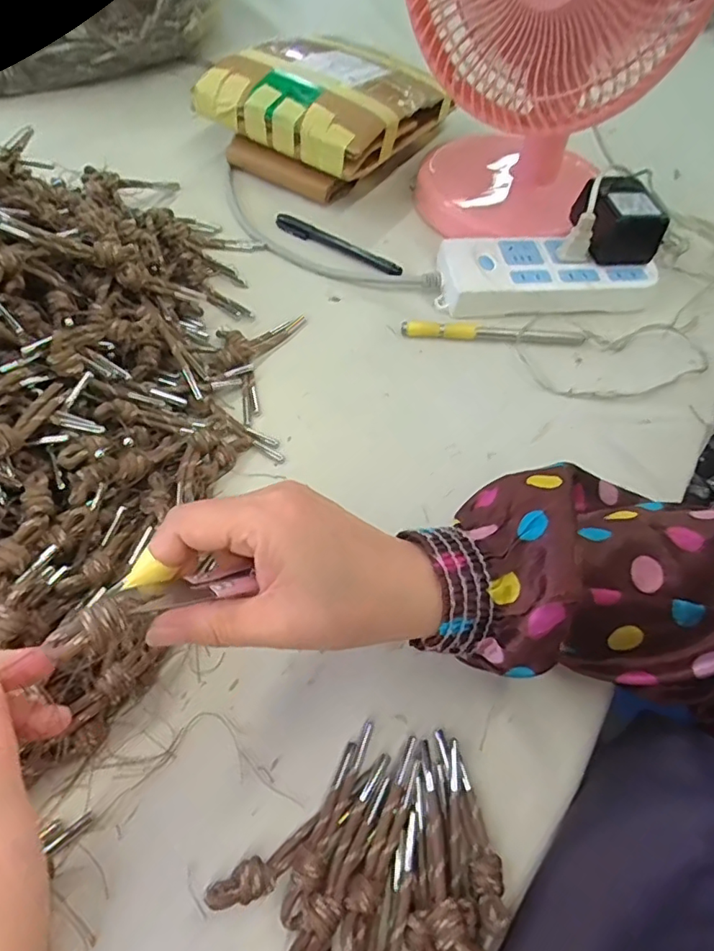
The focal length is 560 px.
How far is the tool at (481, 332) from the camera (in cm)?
46.4
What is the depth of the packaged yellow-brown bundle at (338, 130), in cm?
59.1
